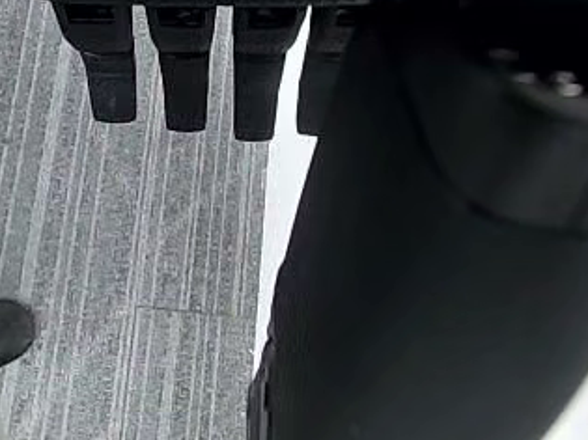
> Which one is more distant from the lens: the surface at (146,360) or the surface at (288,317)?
surface at (146,360)
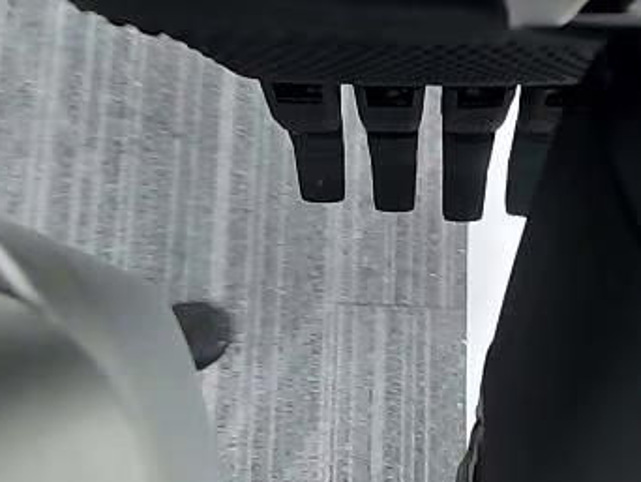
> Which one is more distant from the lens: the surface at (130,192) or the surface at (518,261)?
surface at (130,192)
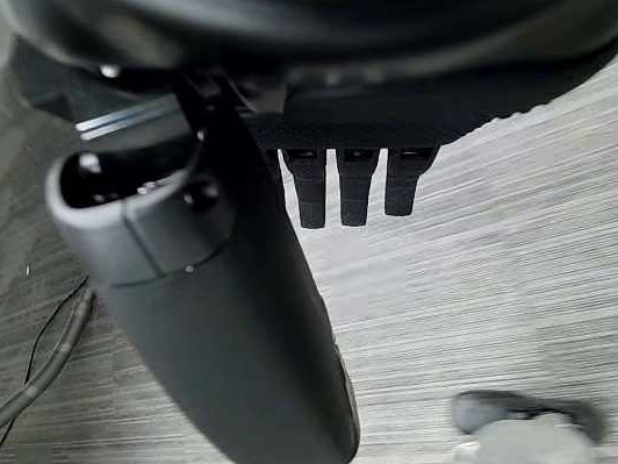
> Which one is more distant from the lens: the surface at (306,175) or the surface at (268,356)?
surface at (306,175)
